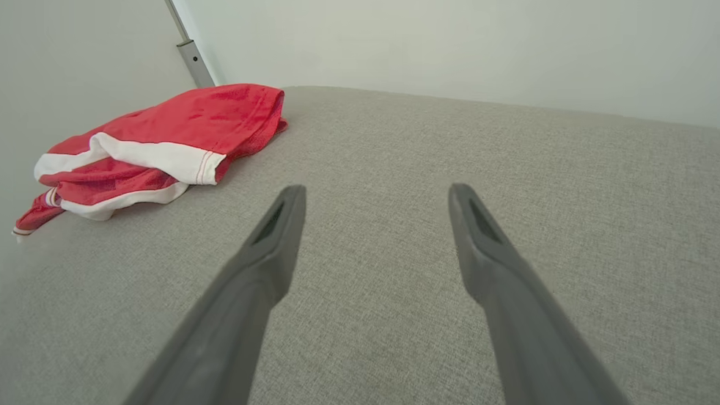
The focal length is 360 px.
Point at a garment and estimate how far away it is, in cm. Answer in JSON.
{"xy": [154, 151], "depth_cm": 33.0}
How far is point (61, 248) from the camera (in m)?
0.320
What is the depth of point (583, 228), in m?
0.209
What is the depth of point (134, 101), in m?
0.832
